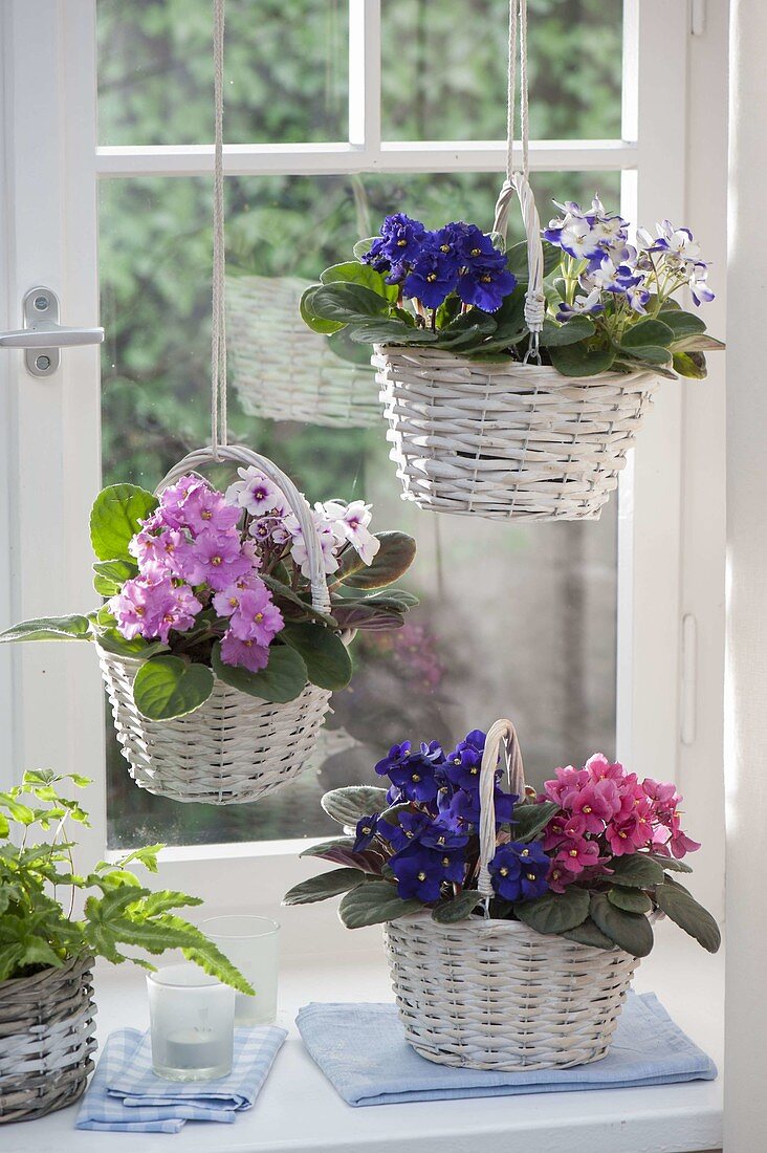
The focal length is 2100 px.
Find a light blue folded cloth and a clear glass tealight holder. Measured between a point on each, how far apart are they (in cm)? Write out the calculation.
Light blue folded cloth: at (411, 1075), depth: about 161.0 cm
Clear glass tealight holder: at (191, 1024), depth: about 160.4 cm
Difference across the image: about 17.3 cm
Depth difference = 161.0 - 160.4 = 0.6 cm
Straight-line distance = sqrt(difference across the image^2 + depth difference^2) = sqrt(17.3^2 + 0.6^2) = 17.3 cm
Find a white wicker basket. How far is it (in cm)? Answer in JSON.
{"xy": [229, 715], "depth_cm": 149.0}
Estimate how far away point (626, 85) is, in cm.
190.2
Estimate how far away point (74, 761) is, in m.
1.848
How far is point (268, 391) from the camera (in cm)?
188.1
